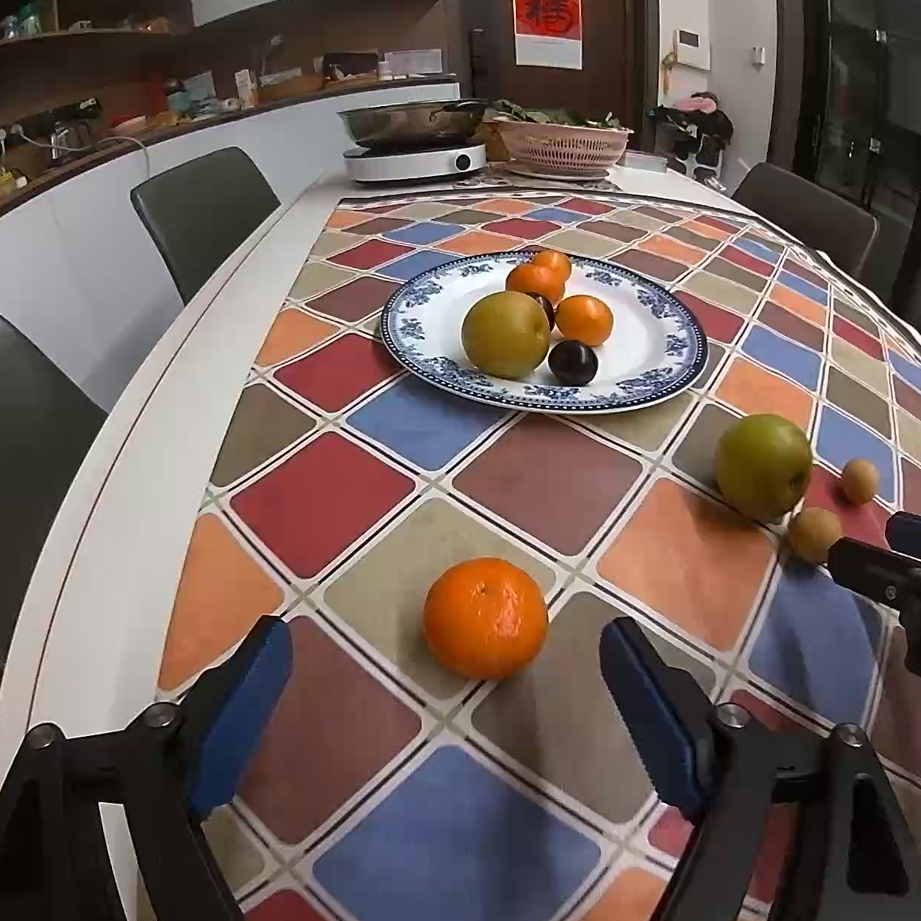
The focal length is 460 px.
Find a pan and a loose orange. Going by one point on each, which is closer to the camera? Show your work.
Pan: at (411, 140), depth ≈ 57.0 cm
Loose orange: at (486, 617), depth ≈ 13.3 cm
Compare the depths: 13.3 < 57.0
Closer: loose orange
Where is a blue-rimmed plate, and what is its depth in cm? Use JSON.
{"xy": [671, 328], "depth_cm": 27.3}
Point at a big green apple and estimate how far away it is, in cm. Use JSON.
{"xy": [762, 465], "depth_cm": 15.8}
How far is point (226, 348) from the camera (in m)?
0.31
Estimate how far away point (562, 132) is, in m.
0.52
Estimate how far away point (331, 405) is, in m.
0.25
